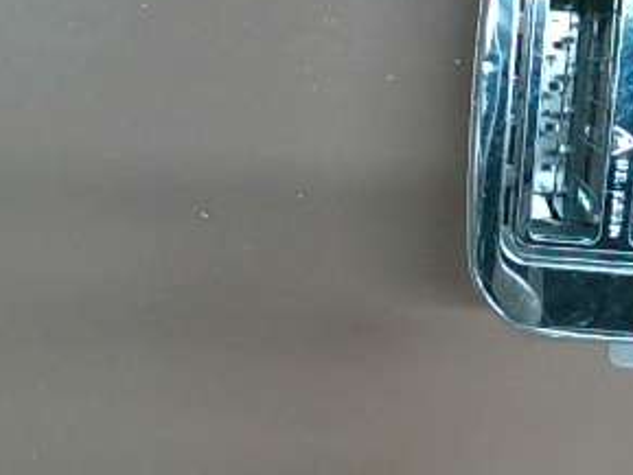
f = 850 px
What's the z-distance of the point at (599,99) from the camera?
42.7 cm or so.
Please report the distance between the lens and the point at (631,110).
Approximately 40.3 cm.
So which is further, the point at (33,108) or the point at (588,206)?
It's the point at (33,108).
Need depth of the point at (419,195) from the camera.
The camera is 61.8 cm from the point at (419,195).
I'd like the distance from the camera to the point at (342,456).
Somewhere near 67.1 cm.
